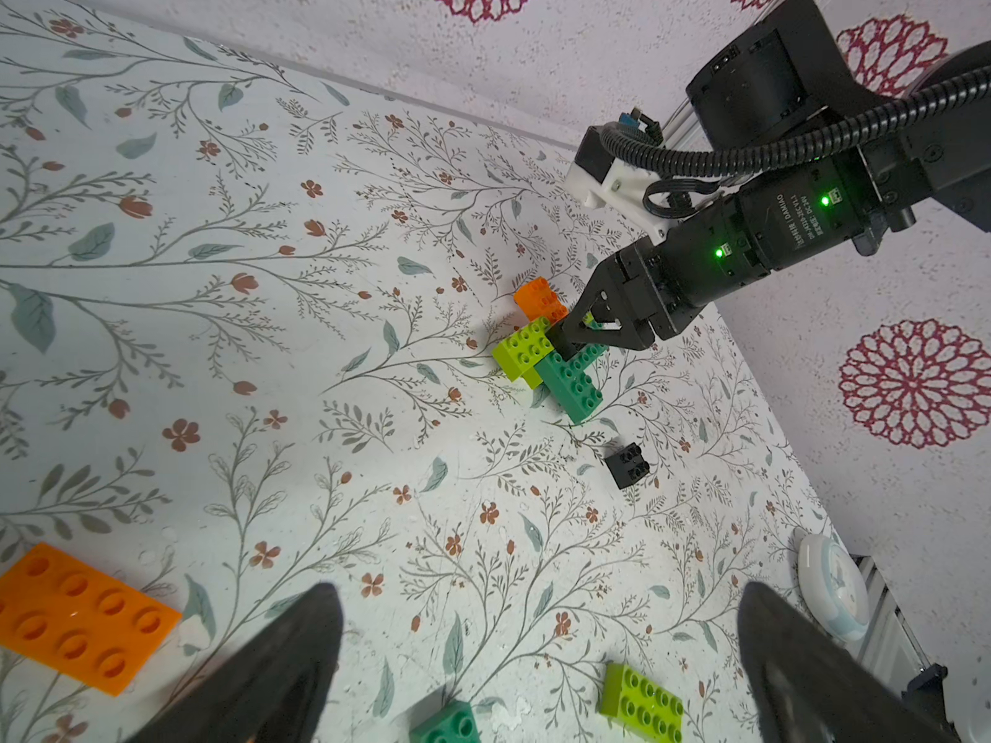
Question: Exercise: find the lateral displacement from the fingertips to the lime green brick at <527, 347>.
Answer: Left 0.7 in.

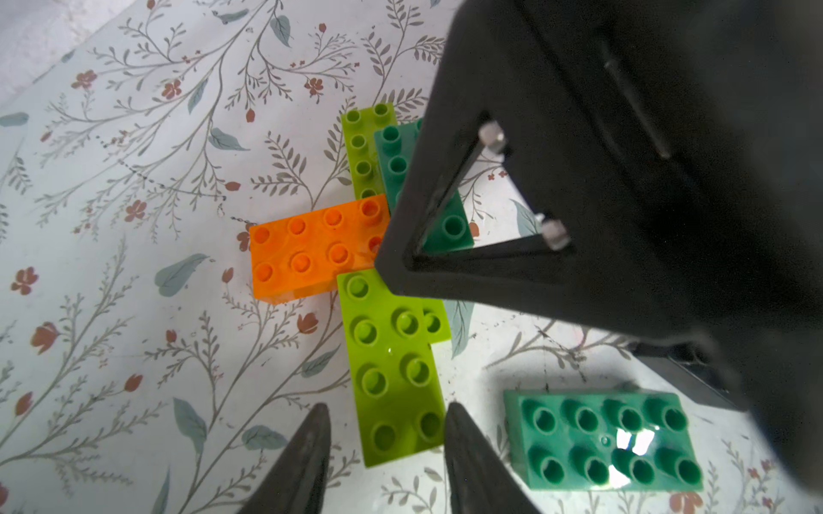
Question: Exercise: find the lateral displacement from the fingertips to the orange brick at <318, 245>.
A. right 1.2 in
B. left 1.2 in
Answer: B

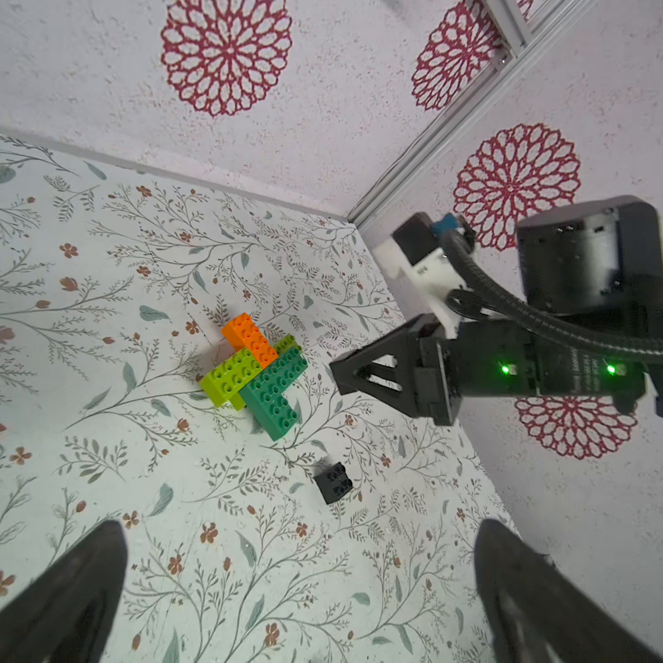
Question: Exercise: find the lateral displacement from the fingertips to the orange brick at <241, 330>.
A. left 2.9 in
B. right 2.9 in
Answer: A

